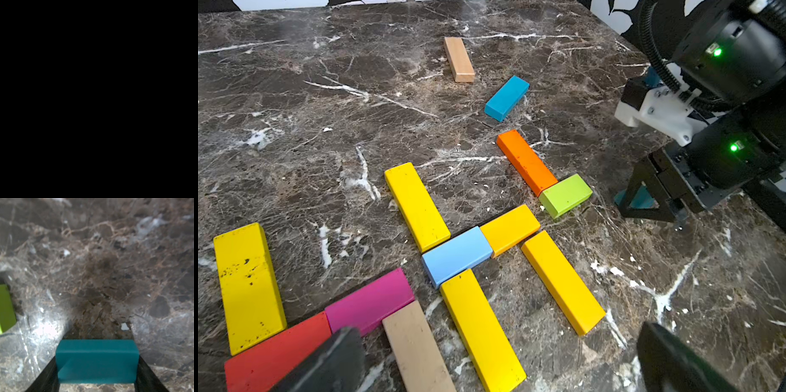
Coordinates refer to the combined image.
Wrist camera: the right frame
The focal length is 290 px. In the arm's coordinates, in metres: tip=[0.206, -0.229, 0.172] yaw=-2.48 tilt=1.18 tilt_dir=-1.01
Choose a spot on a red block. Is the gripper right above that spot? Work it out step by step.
Red block: pixel (271, 358)
Spot straight below the gripper: (449, 386)
Gap right in the picture ≈ -0.120 m
Gap up in the picture ≈ 0.012 m
Picture right, in the arm's axes = (cos(yaw), sin(yaw)) = (cos(-2.48), sin(-2.48)) = (-0.789, -0.614)
Picture up, in the arm's axes = (-sin(yaw), cos(yaw)) = (0.614, -0.789)
Move = gap right · picture right + gap up · picture up = -0.120 · (-0.789, -0.614) + 0.012 · (0.614, -0.789) = (0.102, 0.064) m
Target = tip + move = (0.206, -0.229) + (0.102, 0.064) = (0.308, -0.165) m
Distance to move = √(0.102² + 0.064²) = 0.120 m
Lined up (within 0.02 m)? 0.120 ≥ 0.02, so no
